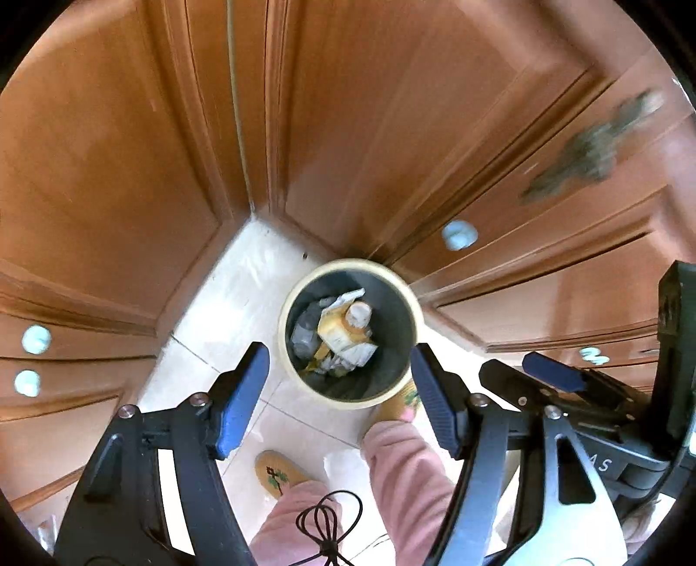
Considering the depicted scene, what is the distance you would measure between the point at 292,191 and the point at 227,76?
9.15 inches

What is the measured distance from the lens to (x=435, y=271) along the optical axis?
40.5 centimetres

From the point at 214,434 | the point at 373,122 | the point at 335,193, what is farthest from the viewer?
the point at 335,193

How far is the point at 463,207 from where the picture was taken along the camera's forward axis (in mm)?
257

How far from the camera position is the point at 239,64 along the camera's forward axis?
0.211 meters

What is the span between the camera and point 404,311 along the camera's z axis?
0.480 m

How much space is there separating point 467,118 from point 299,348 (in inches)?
21.00

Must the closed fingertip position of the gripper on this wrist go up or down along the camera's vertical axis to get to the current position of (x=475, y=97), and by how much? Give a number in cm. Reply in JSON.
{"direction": "up", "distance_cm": 16.4}

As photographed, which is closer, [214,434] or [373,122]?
[214,434]

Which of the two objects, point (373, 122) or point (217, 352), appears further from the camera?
point (217, 352)

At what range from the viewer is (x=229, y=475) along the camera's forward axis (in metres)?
0.527

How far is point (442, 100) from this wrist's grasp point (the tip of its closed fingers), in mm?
189

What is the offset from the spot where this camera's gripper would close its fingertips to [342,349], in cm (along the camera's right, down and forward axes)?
(-0.4, 12.8, 42.6)

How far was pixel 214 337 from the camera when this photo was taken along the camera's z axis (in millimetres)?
600

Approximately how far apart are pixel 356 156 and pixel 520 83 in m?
0.196

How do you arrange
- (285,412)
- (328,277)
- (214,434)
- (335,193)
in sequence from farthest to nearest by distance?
(285,412), (328,277), (335,193), (214,434)

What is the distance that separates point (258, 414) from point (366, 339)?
13.44 inches

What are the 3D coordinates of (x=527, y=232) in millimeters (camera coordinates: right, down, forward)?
(191, -42, 229)

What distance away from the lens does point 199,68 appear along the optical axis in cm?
18.1

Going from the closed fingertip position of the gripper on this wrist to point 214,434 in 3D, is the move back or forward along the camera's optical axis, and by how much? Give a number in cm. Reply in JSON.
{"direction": "back", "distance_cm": 6.7}

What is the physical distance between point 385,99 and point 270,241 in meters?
0.543

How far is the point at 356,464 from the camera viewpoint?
1.978 ft

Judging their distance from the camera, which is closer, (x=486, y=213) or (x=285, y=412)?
(x=486, y=213)

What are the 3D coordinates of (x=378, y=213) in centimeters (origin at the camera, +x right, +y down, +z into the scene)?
(4.7, -8.1, 35.9)

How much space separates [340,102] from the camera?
0.719 feet

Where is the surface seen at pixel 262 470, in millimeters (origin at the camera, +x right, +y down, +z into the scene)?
(-209, 501, 520)
